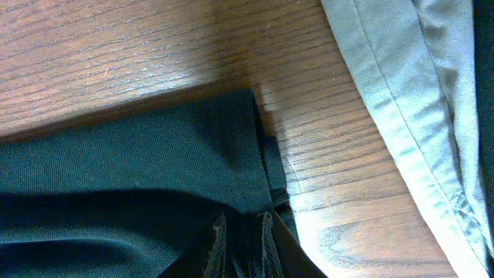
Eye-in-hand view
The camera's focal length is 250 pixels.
fingertip centering move for the cloth at (405, 38) ... 7.1 cm to the right, then 6.6 cm up
end effector to the dark garment at (143, 196) axial ... 4.0 cm
end effector lateral offset to the dark garment at (143, 196) ... 5.6 cm to the left
the cloth at (405, 38) forward offset from the fingertips along the gripper's axis ... 4.7 cm
